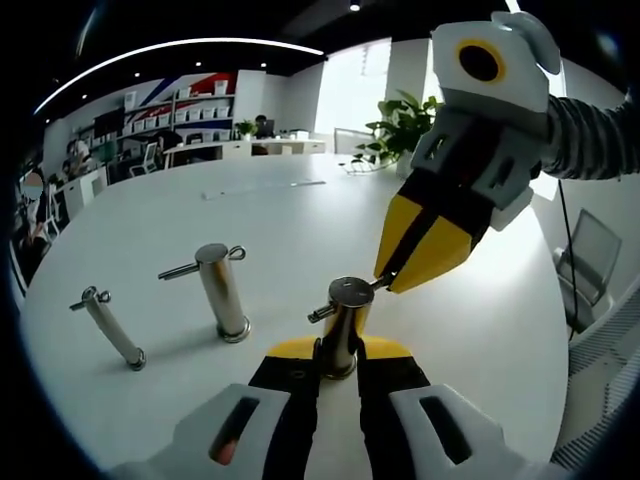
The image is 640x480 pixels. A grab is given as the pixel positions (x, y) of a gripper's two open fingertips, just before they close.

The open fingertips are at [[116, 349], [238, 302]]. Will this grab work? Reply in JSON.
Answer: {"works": false, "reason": "finger_hits_object"}

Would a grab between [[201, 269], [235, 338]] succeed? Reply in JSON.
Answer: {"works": true}

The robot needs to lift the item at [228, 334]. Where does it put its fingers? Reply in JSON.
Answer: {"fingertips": [[151, 319], [268, 272]]}

